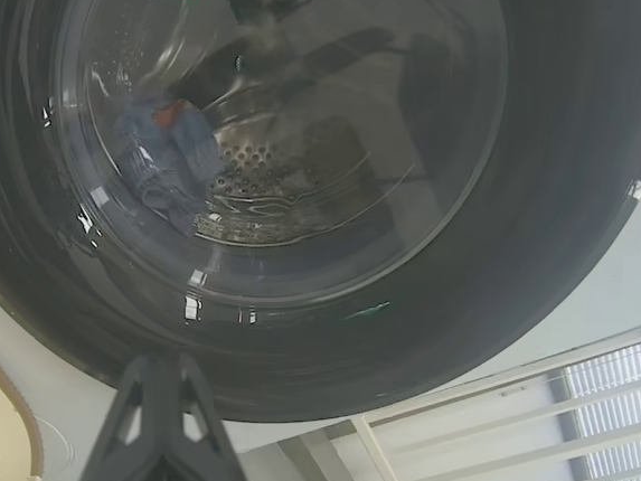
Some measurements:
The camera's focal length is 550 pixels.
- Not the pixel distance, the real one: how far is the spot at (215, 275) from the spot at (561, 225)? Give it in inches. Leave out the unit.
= 9
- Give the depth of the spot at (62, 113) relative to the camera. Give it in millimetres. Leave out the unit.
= 348
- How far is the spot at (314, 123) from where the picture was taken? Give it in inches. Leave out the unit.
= 16
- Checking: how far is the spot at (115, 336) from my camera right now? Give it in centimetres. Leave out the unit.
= 39
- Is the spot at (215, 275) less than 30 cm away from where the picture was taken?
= Nope
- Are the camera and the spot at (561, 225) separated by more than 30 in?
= Nope
